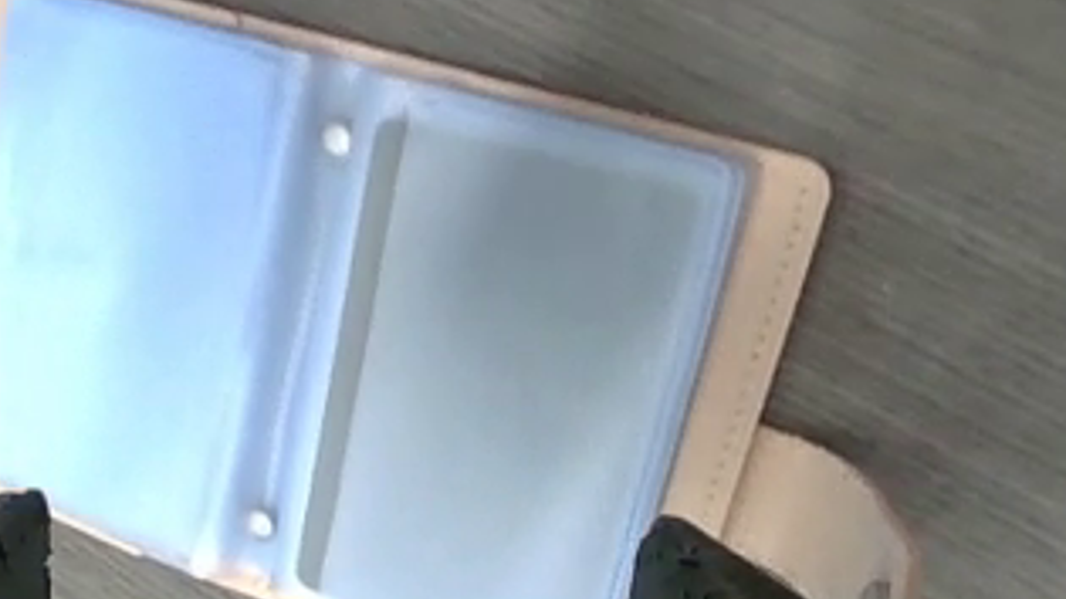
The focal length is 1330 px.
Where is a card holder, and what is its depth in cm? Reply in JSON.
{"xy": [370, 336], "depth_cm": 22.7}
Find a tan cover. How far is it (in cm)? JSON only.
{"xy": [783, 499], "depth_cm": 20.4}
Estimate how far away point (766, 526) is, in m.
0.20
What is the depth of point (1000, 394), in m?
0.19
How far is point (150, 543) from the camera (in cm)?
25.6
